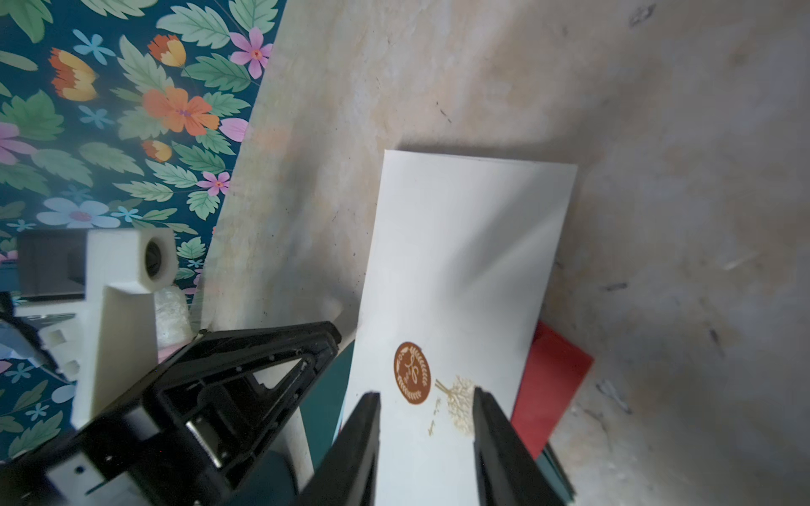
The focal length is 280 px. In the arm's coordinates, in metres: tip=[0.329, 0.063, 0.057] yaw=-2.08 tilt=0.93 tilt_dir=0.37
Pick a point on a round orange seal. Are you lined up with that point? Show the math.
Round orange seal: pixel (411, 371)
Where the gripper would land if it went straight down: (483, 378)
Offset right in the picture: about -0.042 m
Offset up in the picture: about -0.006 m, after correcting for the viewing angle (in raw pixels, the point is above the landing spot)
Picture right, in the arm's axes = (cos(yaw), sin(yaw)) = (cos(-2.08), sin(-2.08)) = (-0.487, -0.873)
Picture up, in the arm's axes = (-sin(yaw), cos(yaw)) = (0.873, -0.487)
Move = offset right * picture right + offset up * picture up = -0.042 * (-0.487, -0.873) + (-0.006) * (0.873, -0.487) = (0.015, 0.040) m
Target = tip + move = (0.329, 0.063) + (0.015, 0.040) = (0.344, 0.103) m
Distance to move = sqrt(0.015^2 + 0.040^2) = 0.043 m
Lined up (within 0.02 m)? 0.043 >= 0.02, so no
